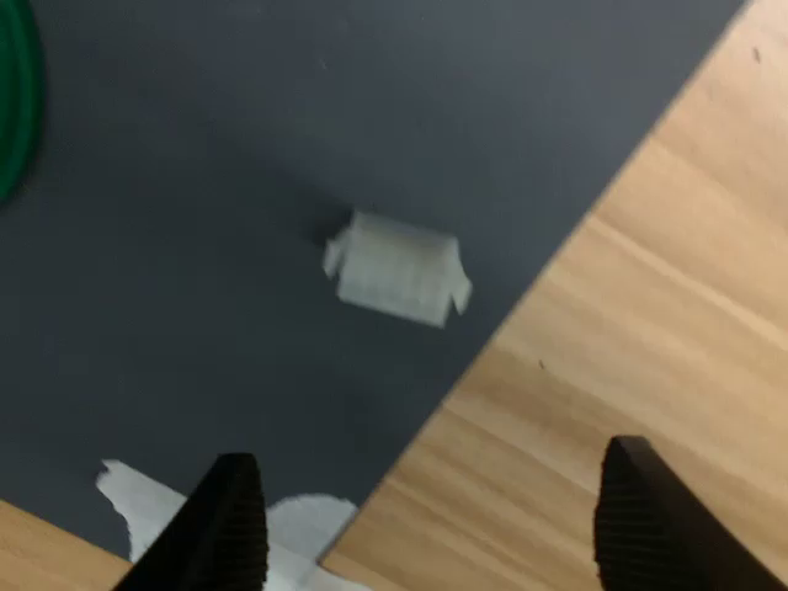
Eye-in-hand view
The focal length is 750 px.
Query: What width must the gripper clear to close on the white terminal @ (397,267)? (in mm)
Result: about 34mm
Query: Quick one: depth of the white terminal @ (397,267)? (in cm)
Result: about 16.3cm
